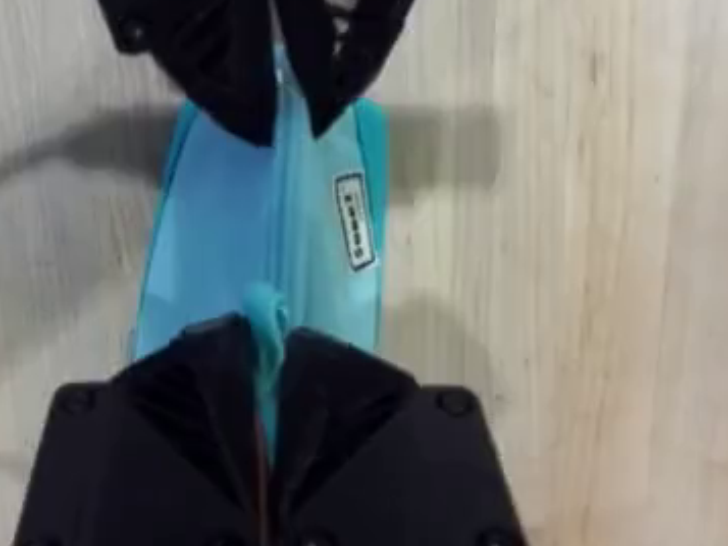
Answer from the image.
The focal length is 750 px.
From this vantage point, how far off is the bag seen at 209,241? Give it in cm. about 21.8 centimetres
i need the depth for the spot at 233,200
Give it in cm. about 21.7 centimetres
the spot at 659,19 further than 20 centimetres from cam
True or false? true
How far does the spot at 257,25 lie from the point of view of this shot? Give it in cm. about 18.7 centimetres
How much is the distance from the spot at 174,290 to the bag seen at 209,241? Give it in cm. about 2.1 centimetres
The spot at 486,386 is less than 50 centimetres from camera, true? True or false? true
